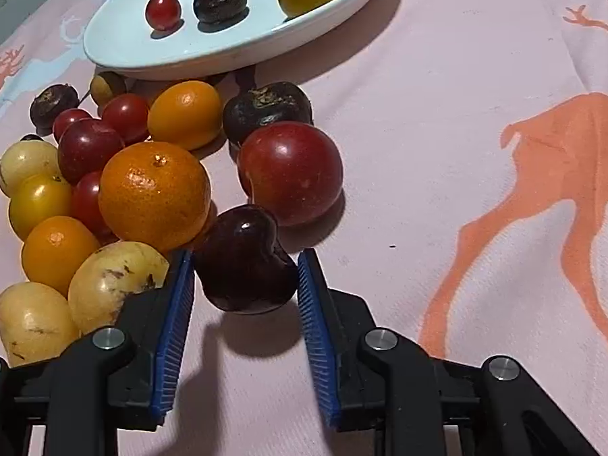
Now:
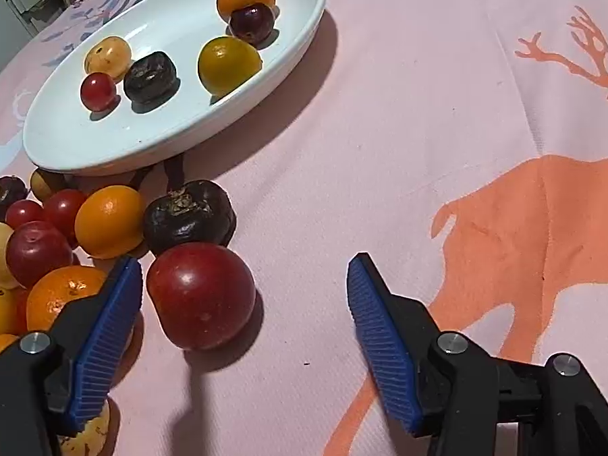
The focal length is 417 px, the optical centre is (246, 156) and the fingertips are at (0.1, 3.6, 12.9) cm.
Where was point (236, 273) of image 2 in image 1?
[331, 151]
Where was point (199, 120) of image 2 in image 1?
[276, 32]
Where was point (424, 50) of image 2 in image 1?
[482, 6]
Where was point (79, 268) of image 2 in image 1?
[159, 145]
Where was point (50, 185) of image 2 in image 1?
[112, 88]
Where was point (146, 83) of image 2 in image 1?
[218, 4]
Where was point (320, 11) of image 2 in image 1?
out of view
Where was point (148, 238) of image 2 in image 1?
[230, 129]
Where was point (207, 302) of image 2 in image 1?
[308, 169]
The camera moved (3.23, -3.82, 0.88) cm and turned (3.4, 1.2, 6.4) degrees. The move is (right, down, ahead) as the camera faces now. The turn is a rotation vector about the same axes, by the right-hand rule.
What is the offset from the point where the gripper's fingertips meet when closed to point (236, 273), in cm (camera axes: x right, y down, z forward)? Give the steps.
Match in image 1: (331, 151)
Lens distortion: small
With the camera's turn undone = (331, 151) rotated by (-3.4, -1.2, -6.4) degrees = (322, 167)
Parallax in y = 167 - 273 = -106 px
Pixels from centre = 167 - 156 = 11 px
Depth = (focal length * move down - pixels from centre * move ahead) / parallax = (417 * (-3.82) - 11 * 0.88) / (-106) = (-1592.94 - 9.68) / (-106) = -1602.62 / (-106) = 15.1 cm
Right of the camera ~ -0.4 cm
Down from the camera ~ 4.4 cm
From the fingertips = (right, down, depth) - fingertips = (-0.4, 4.4, 15.1) - (0.1, 3.6, 12.9) = (-0.5, 0.8, 2.2) cm
Between the fingers? no
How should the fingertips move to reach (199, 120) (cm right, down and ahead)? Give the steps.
Match in image 1: (276, 32)
Lens distortion: too large to triangulate
Depth ~ 20.4 cm
Right of the camera = (x - centre x) * depth / focal length = (199 - 246) * 20.4 / 417 = -2.3 cm
Down from the camera = (y - centre y) * depth / focal length = (120 - 156) * 20.4 / 417 = -1.8 cm
From the fingertips = (right, down, depth) - fingertips = (-2.3, -1.8, 20.4) - (0.1, 3.6, 12.9) = (-2.4, -5.4, 7.5) cm
Between the fingers? no
